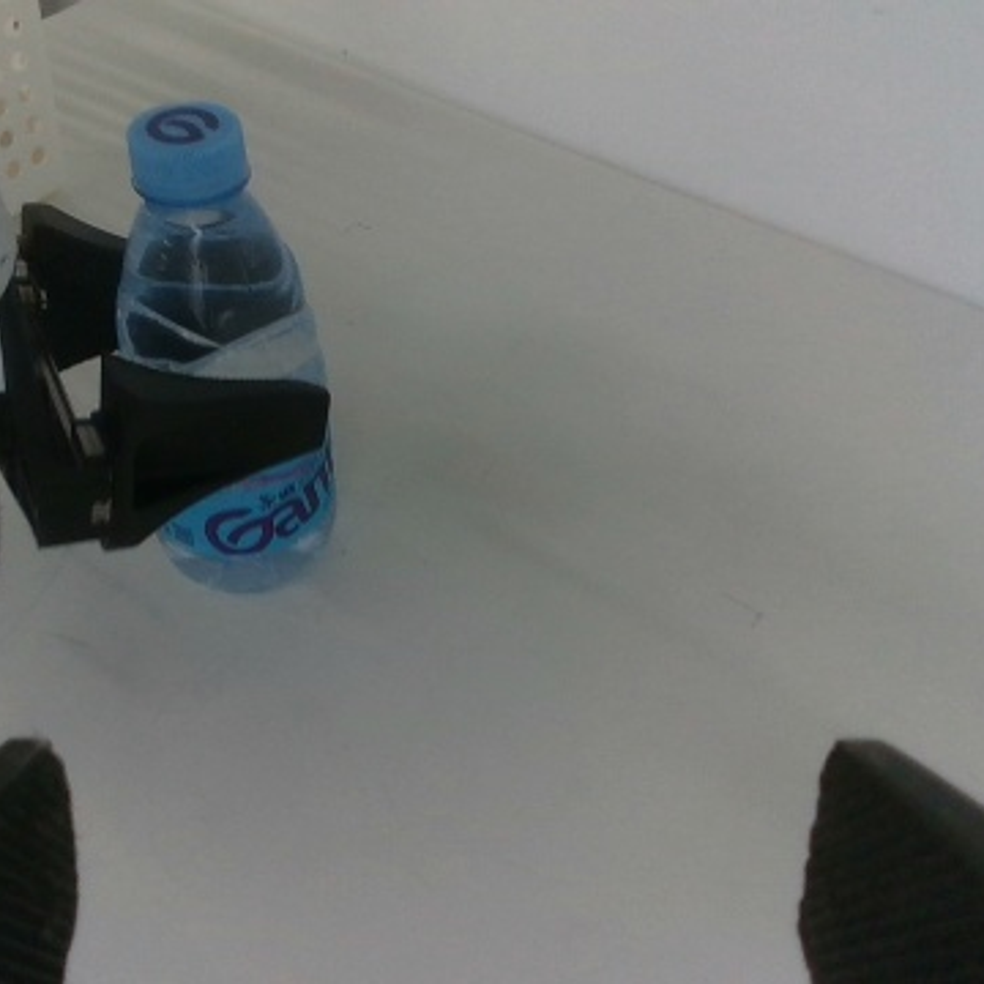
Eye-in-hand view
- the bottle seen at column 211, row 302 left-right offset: 54 millimeters left
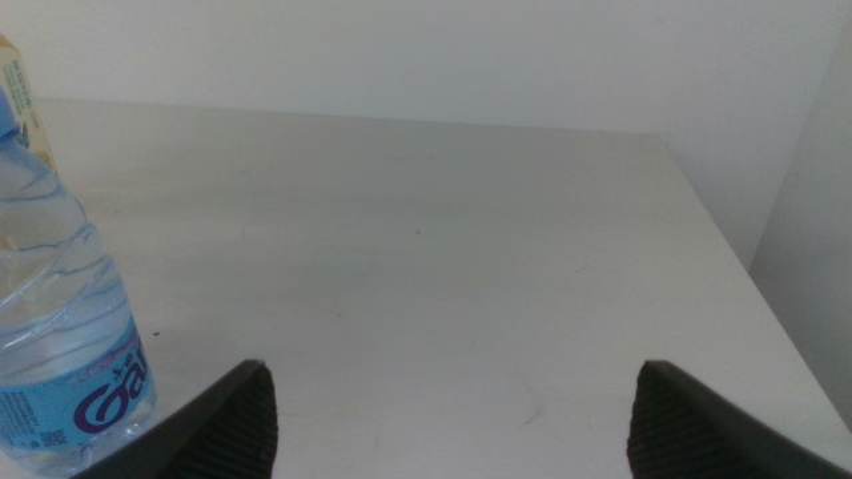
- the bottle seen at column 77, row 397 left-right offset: 141 millimeters left
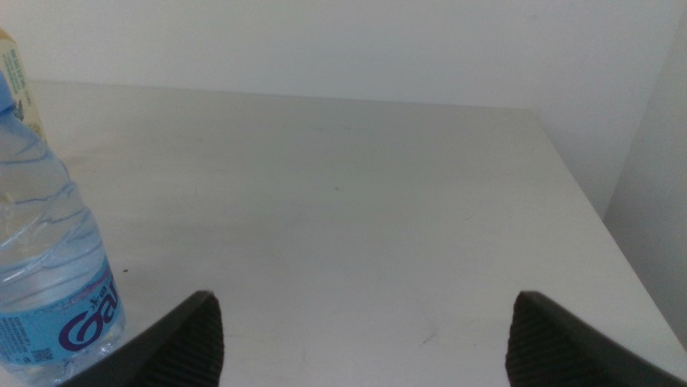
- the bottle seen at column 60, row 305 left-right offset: 140 millimeters left
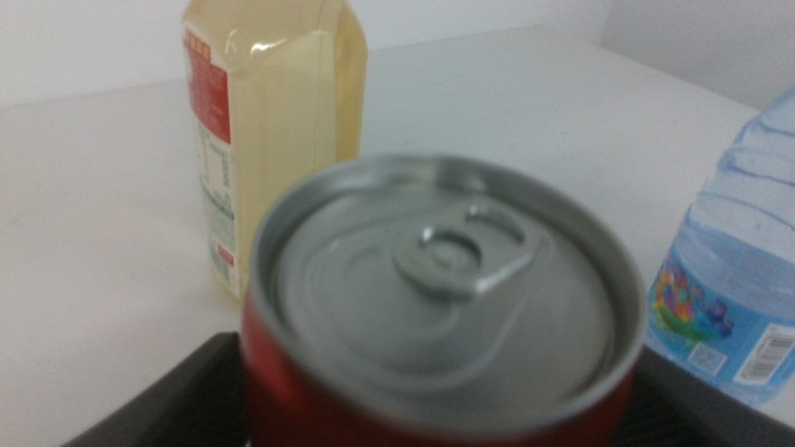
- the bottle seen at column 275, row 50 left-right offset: 47 millimeters left
